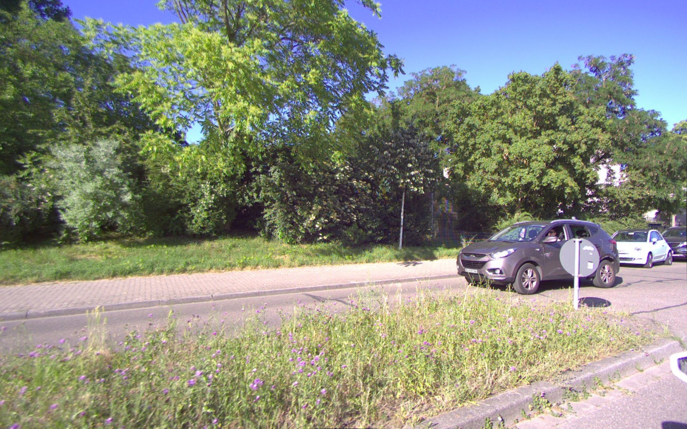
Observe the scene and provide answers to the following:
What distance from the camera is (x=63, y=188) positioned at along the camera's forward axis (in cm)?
1143

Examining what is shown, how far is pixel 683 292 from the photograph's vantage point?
7.84 m

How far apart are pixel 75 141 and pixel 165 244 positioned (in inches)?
201

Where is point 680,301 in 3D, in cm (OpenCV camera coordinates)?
(644, 156, 679)

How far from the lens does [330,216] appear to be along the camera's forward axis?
571 inches

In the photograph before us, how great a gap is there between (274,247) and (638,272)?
475 inches

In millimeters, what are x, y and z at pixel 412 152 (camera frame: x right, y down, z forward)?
(2812, -2636, 14859)

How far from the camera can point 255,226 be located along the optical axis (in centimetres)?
1482

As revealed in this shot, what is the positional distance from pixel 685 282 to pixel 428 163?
8.95m

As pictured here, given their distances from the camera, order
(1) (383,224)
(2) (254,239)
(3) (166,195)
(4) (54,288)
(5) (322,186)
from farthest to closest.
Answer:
(1) (383,224) → (5) (322,186) → (2) (254,239) → (3) (166,195) → (4) (54,288)

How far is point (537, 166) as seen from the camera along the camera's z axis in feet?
55.2

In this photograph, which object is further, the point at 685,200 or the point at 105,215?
the point at 685,200

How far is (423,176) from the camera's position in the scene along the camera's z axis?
15.3m

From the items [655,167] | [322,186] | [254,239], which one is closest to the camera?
[254,239]

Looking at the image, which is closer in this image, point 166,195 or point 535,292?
point 535,292

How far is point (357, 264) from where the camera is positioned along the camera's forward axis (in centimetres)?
1225

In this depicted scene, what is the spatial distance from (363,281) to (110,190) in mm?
8529

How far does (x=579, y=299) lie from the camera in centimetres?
694

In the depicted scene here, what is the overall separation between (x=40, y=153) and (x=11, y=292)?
32.6 ft

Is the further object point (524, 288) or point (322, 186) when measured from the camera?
point (322, 186)

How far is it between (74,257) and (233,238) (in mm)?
4824

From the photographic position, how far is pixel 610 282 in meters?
9.15

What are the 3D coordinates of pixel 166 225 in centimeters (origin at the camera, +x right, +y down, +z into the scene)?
(-673, 28, 1317)
